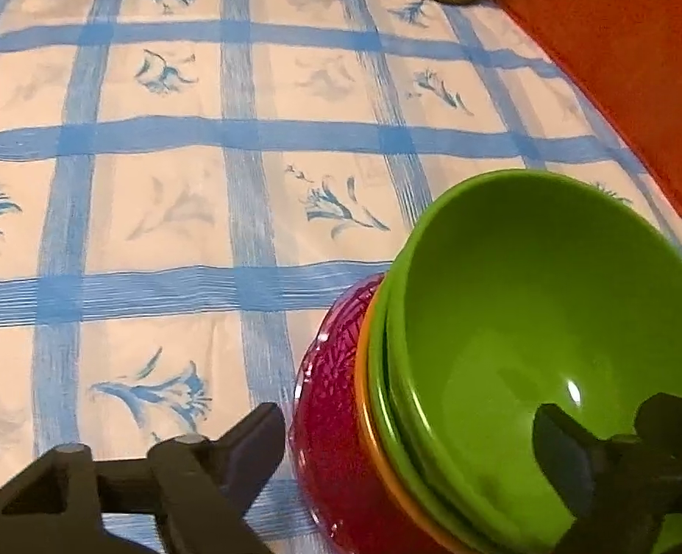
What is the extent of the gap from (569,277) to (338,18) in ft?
1.113

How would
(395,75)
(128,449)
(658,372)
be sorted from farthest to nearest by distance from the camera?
(395,75)
(128,449)
(658,372)

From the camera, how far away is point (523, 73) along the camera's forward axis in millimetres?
464

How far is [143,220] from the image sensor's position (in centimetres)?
29.9

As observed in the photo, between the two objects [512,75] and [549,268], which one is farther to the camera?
[512,75]

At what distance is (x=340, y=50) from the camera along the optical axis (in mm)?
419

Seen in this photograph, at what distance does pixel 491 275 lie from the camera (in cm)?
20.8

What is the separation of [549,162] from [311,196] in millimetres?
202

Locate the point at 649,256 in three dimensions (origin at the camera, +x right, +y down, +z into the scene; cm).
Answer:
(12.6, -0.9, 20.1)

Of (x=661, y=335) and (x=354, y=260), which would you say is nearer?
(x=661, y=335)

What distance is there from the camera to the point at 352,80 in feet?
1.316

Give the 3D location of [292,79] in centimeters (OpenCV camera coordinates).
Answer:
(-3.8, -14.5, 38.7)

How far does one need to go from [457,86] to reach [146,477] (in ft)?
1.346

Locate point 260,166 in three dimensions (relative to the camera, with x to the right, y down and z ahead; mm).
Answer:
(-51, -69, 338)

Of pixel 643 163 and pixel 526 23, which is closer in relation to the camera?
pixel 643 163

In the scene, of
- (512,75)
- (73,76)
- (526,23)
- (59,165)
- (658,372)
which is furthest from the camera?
(526,23)

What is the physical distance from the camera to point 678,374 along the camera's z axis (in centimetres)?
18.9

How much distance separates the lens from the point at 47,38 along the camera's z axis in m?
0.358

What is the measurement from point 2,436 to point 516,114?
43.0cm

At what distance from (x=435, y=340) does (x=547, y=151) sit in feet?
0.916

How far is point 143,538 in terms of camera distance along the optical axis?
0.682ft

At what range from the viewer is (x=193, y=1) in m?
0.413

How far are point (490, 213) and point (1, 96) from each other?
1.122 feet
